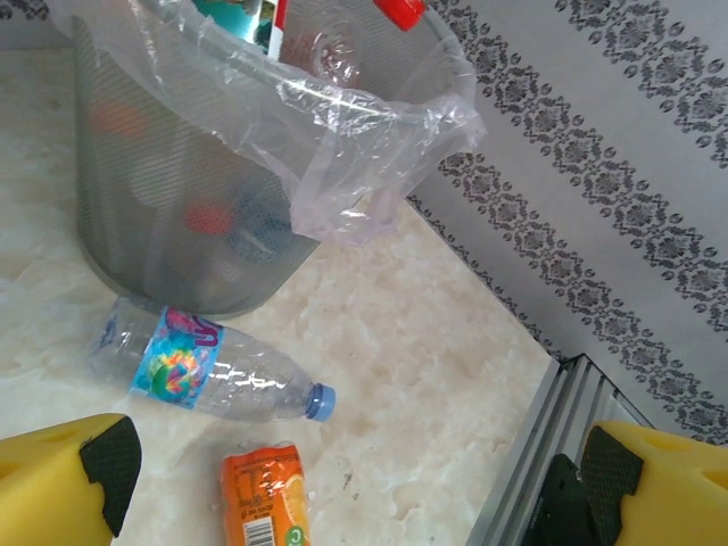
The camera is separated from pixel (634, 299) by 0.640 m.
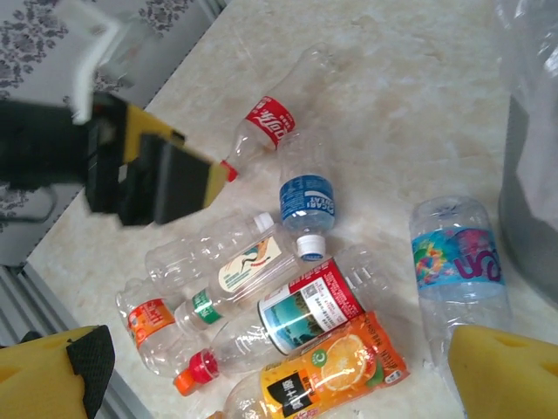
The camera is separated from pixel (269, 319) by 0.330 m.
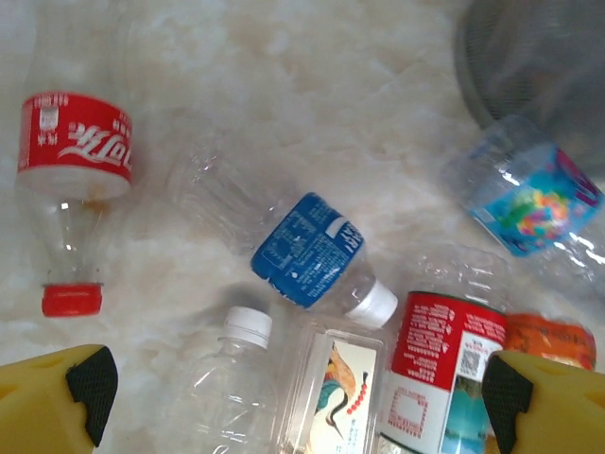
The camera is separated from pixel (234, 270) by 0.265 m.
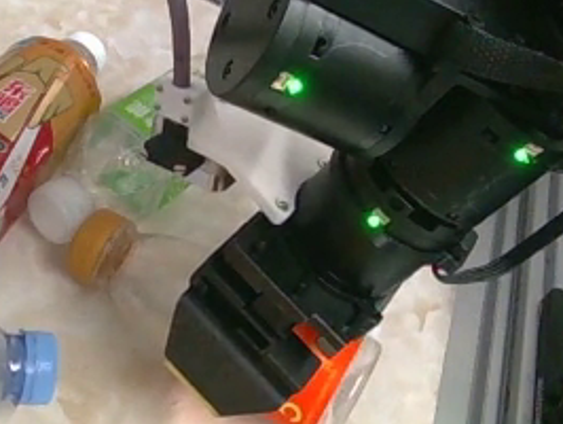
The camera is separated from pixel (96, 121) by 0.464 m.
